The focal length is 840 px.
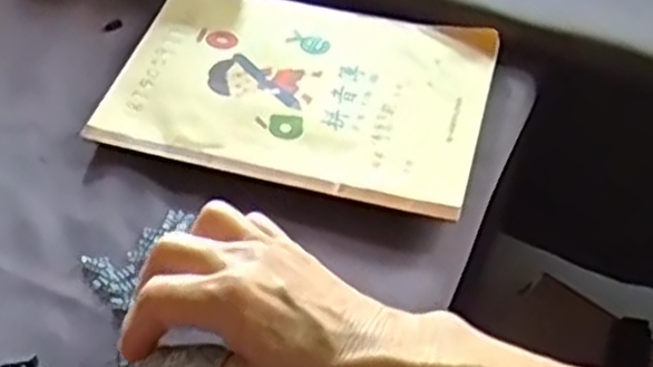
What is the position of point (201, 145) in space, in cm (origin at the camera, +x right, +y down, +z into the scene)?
(-6.9, -2.1, 45.7)

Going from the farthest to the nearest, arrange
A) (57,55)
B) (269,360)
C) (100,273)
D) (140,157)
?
(57,55) > (140,157) > (100,273) > (269,360)

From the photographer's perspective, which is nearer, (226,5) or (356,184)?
(356,184)

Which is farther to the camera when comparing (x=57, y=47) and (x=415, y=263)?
(x=57, y=47)

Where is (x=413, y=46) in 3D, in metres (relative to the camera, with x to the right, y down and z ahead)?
(0.053, -0.083, 0.510)

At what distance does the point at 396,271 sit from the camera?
423mm

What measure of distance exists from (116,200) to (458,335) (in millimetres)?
200

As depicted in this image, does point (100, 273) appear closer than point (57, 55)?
Yes

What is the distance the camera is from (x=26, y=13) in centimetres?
54.5

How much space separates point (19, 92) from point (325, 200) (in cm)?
20.5

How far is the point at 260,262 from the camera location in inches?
13.42

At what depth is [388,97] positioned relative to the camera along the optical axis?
0.48 m

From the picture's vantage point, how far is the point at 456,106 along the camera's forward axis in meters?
0.48

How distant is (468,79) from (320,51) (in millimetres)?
90

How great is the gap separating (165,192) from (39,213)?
0.07 meters

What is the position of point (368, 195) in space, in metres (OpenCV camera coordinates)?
(0.022, 0.006, 0.434)

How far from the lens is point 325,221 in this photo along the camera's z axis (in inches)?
17.13

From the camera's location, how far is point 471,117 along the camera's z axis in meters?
0.48

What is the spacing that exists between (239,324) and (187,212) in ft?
0.41

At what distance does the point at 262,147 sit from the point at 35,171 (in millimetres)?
126

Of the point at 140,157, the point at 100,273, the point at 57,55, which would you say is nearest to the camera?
the point at 100,273

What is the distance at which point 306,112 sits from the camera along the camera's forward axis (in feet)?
1.56

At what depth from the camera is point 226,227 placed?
37.0 centimetres
